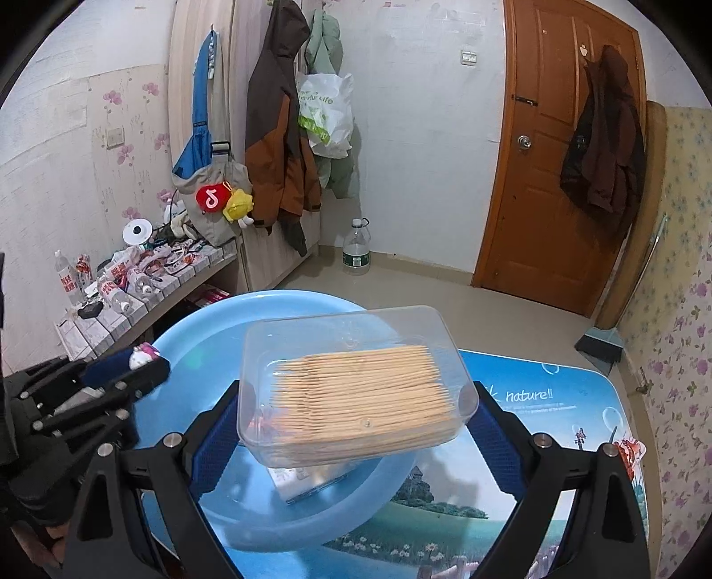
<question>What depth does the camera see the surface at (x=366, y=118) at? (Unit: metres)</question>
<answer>1.228</answer>
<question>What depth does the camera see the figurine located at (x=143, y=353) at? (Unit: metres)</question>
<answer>0.149</answer>
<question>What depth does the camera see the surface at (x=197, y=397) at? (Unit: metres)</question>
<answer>0.248</answer>
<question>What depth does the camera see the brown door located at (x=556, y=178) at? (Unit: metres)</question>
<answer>1.032</answer>
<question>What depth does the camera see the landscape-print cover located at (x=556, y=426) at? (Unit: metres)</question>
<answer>0.249</answer>
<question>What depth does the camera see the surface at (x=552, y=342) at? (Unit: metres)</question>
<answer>1.166</answer>
